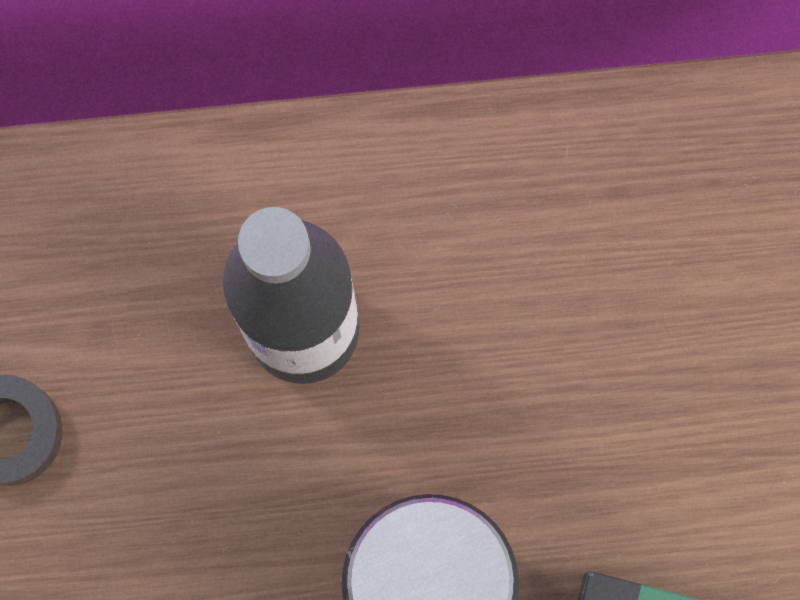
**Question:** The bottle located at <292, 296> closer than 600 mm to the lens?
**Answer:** no

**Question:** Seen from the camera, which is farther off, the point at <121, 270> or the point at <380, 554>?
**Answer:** the point at <121, 270>

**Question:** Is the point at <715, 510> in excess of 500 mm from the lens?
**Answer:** yes

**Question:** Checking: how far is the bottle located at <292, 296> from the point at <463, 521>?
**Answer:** ~134 mm

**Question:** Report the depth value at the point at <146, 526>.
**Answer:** ~1113 mm

